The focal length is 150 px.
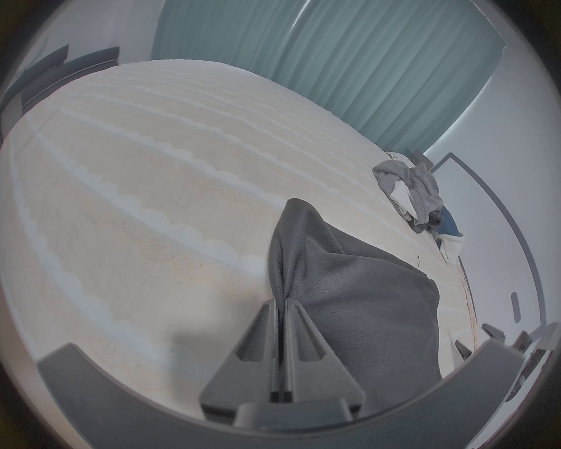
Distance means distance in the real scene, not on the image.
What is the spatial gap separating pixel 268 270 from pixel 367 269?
113mm

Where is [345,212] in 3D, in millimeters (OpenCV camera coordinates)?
(94, -18, 207)

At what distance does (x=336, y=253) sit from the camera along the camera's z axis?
14.3 cm

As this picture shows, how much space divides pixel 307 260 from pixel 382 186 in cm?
37.0

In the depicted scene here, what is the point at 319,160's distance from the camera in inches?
10.65

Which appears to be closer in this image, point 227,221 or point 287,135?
point 227,221

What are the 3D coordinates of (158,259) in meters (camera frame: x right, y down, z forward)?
(-0.080, 0.024, 0.083)

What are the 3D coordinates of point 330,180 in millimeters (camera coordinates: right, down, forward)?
(85, -74, 241)

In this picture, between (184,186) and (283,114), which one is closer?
(184,186)

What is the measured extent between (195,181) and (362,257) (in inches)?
7.56

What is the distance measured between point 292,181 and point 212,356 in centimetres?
19.1

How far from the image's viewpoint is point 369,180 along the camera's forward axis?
1.149 ft

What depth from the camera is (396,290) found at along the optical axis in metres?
0.16

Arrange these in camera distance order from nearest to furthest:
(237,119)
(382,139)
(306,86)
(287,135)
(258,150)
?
1. (258,150)
2. (237,119)
3. (287,135)
4. (306,86)
5. (382,139)

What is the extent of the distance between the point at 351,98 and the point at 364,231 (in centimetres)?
147.9

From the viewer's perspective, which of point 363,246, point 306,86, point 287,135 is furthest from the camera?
point 306,86

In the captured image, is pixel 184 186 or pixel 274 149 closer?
pixel 184 186

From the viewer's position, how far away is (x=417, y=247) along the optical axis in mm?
290

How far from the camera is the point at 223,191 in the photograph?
0.14 meters

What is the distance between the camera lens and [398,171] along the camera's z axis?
36.7cm

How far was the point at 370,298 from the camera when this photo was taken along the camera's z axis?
0.14m

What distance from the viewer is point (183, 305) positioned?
77 mm

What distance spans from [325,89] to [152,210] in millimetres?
1577
